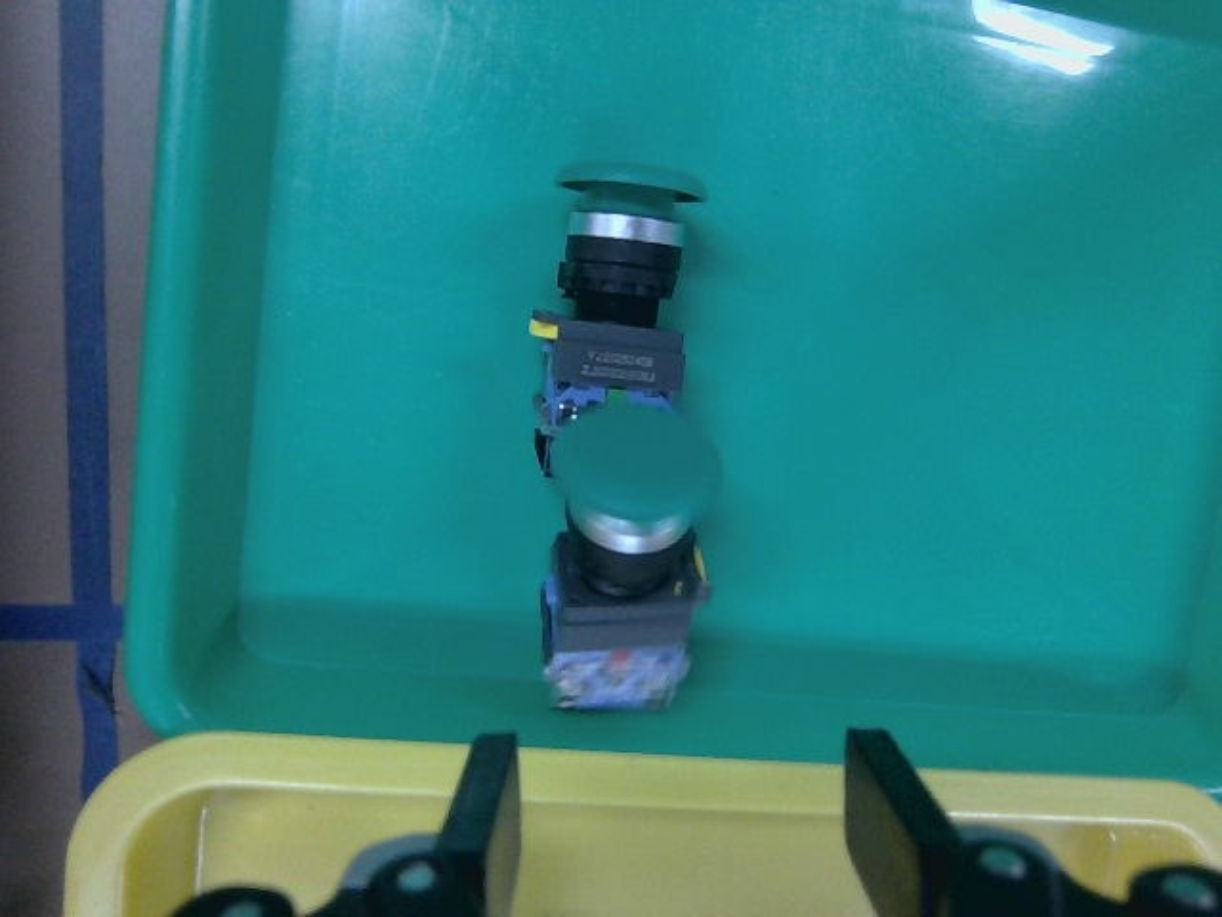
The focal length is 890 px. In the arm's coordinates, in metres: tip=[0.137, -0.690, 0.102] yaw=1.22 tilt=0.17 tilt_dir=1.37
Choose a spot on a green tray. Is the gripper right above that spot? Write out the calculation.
Green tray: at (948, 304)
Spot straight below the gripper: (619, 665)
Error right in the image ≈ 0.105 m
Error up in the image ≈ 0.092 m
Image right, in the arm's axes = (cos(yaw), sin(yaw)) = (cos(1.22), sin(1.22)) = (0.344, 0.939)
Image up, in the arm's axes = (-sin(yaw), cos(yaw)) = (-0.939, 0.344)
Move = error right × image right + error up × image up = 0.105 × (0.344, 0.939) + 0.092 × (-0.939, 0.344) = (-0.050, 0.130) m
Goal = tip + move = (0.137, -0.690) + (-0.050, 0.130) = (0.087, -0.560) m
Distance to move = √((-0.050)² + 0.130²) = 0.139 m
Lined up (within 0.02 m)? 0.139 ≥ 0.02, so no
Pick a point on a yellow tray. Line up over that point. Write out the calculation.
Yellow tray: at (625, 831)
Spot straight below the gripper: (619, 665)
Error right in the image ≈ 0.007 m
Error up in the image ≈ -0.062 m
Image right, in the arm's axes = (cos(yaw), sin(yaw)) = (cos(1.22), sin(1.22)) = (0.344, 0.939)
Image up, in the arm's axes = (-sin(yaw), cos(yaw)) = (-0.939, 0.344)
Move = error right × image right + error up × image up = 0.007 × (0.344, 0.939) + (-0.062) × (-0.939, 0.344) = (0.061, -0.015) m
Goal = tip + move = (0.137, -0.690) + (0.061, -0.015) = (0.198, -0.705) m
Distance to move = √(0.061² + (-0.015)²) = 0.063 m
Lined up already (within 0.02 m)? 0.063 ≥ 0.02, so no
